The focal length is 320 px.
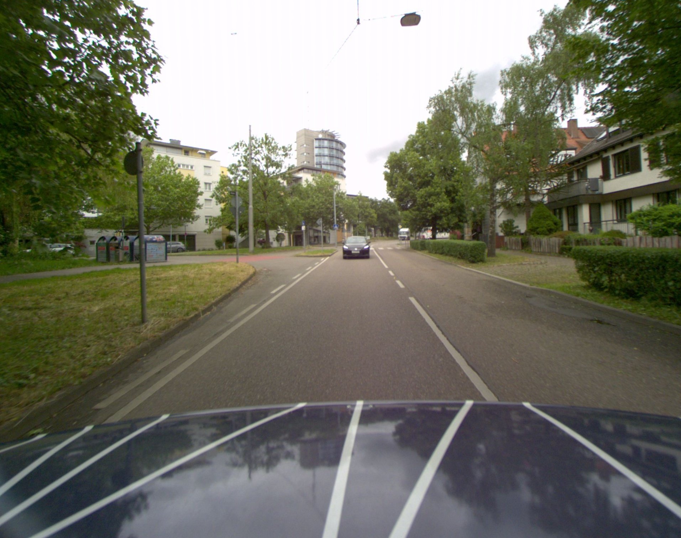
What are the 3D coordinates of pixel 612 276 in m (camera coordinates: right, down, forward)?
(5.64, 0.16, 6.40)

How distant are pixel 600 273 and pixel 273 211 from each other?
2583 cm

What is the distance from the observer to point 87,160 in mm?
6309

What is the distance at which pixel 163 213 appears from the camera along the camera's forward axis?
4112 cm

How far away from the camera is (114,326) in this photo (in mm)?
6163

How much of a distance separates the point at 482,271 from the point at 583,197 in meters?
12.3

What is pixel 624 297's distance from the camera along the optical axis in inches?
248

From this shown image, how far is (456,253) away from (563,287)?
8.40 meters

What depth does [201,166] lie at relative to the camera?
52.3 m

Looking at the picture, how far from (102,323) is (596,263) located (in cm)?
988

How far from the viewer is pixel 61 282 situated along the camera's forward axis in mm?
12045

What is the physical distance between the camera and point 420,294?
895 centimetres

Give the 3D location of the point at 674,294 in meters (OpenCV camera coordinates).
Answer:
(5.49, 0.42, 5.04)

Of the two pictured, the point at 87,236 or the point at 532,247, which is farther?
the point at 87,236

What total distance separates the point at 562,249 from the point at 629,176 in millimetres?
6721

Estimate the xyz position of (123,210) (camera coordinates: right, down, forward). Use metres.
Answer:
(-26.80, -7.40, 41.55)

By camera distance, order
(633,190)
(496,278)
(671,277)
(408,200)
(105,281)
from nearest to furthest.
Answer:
(671,277) < (496,278) < (105,281) < (633,190) < (408,200)

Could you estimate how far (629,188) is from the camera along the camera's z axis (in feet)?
57.7

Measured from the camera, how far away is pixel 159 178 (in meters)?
39.7

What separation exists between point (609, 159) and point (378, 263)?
52.8ft

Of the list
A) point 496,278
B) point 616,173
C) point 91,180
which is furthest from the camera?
point 616,173

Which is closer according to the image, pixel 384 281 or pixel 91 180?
pixel 91 180
